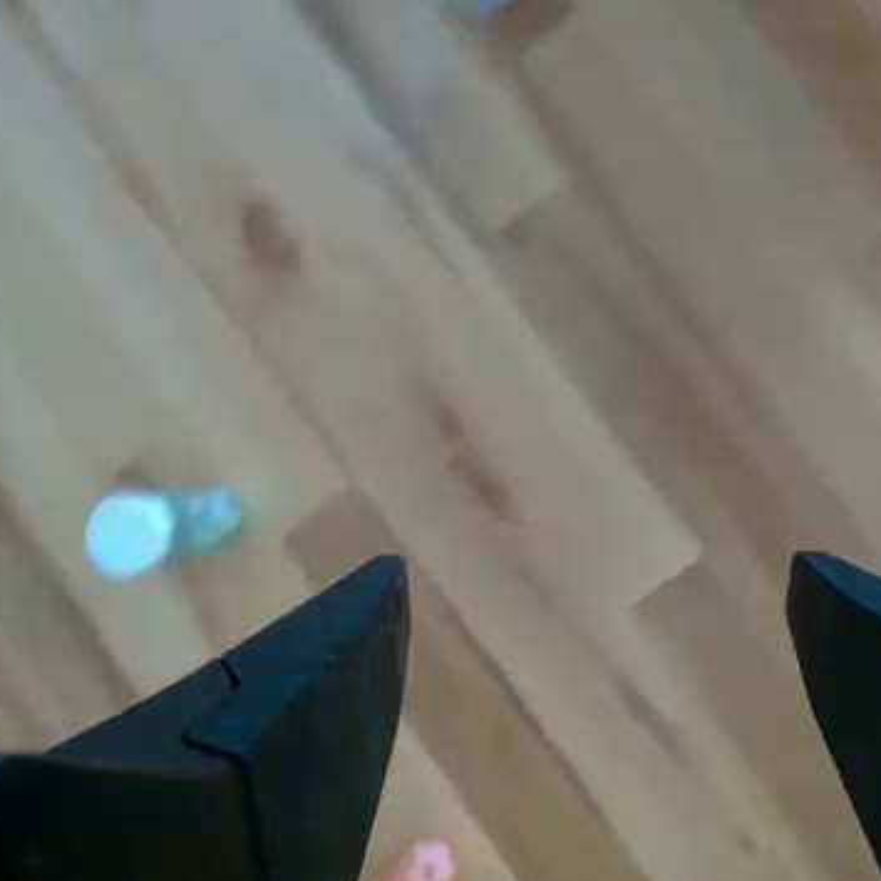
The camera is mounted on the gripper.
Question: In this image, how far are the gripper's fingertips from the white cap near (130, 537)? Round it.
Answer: 8 inches

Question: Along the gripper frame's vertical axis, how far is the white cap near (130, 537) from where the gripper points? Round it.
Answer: down: 3 inches

